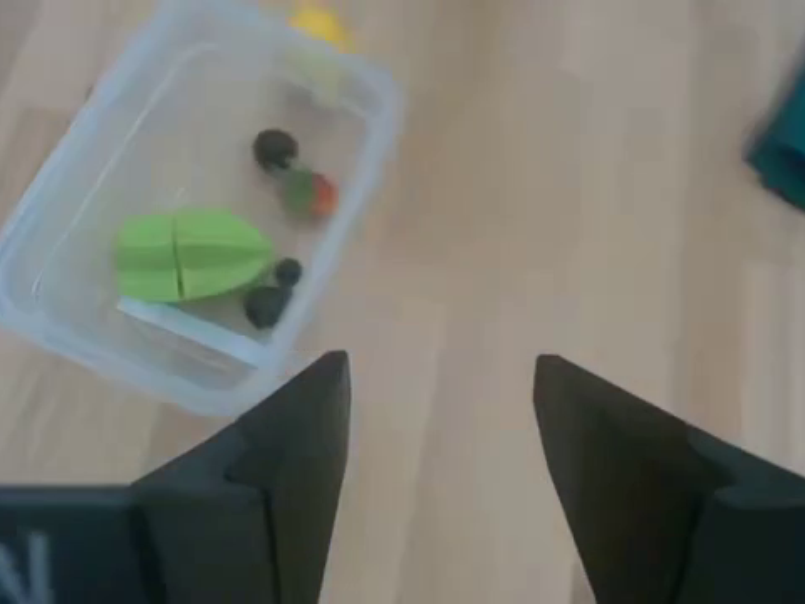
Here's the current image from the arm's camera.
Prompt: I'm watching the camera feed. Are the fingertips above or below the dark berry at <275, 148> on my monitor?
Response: below

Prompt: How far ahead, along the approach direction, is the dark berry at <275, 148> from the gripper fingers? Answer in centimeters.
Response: 23.2 centimeters

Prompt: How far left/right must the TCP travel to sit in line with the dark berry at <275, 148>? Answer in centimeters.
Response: left by 7.8 centimeters

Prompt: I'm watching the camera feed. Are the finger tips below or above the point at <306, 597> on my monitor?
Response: above

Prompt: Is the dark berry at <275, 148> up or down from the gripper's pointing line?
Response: up

